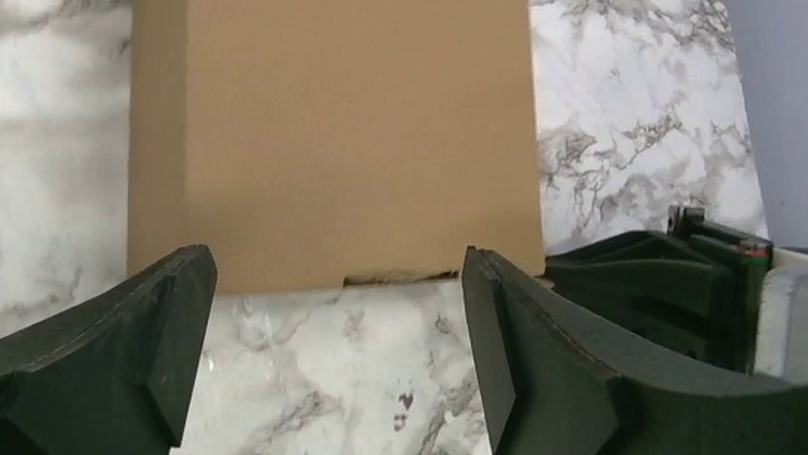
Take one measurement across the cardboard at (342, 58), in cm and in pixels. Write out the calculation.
Real span: about 18.7 cm
Edge pixels: (134, 58), (529, 58)
Span in the image = 529 - 134 = 395 px
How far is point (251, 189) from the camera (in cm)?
20.2
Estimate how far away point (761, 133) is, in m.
0.624
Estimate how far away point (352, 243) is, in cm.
22.4
